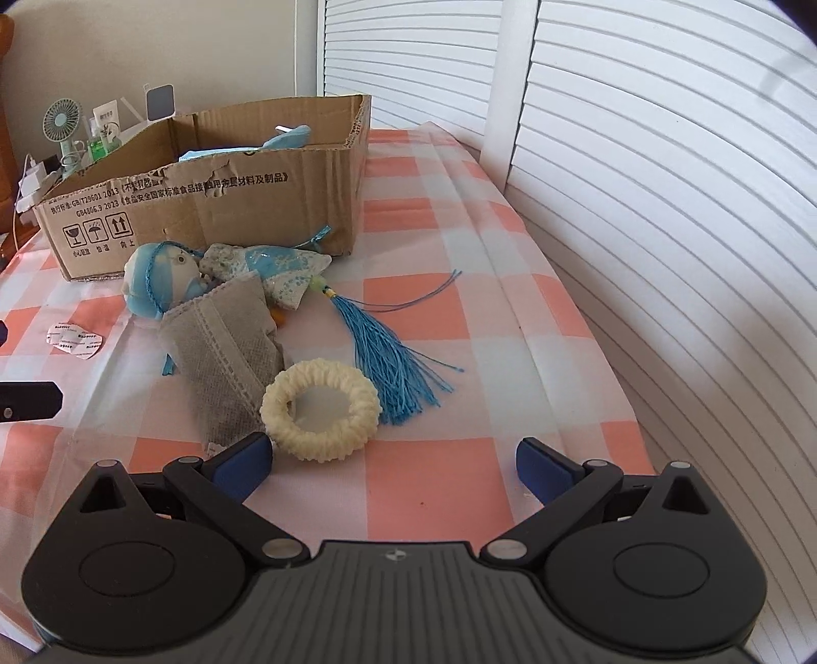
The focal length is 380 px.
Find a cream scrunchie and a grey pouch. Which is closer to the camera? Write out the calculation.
Cream scrunchie: pixel (350, 432), depth ≈ 14.4 cm
Grey pouch: pixel (219, 337), depth ≈ 16.6 cm
Comparison: 14.4 < 16.6
Closer to the camera: cream scrunchie
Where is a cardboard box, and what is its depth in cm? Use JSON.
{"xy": [134, 196], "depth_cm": 18.7}
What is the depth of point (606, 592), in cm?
4.1
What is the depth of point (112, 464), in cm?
7.4
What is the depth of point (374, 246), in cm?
25.3
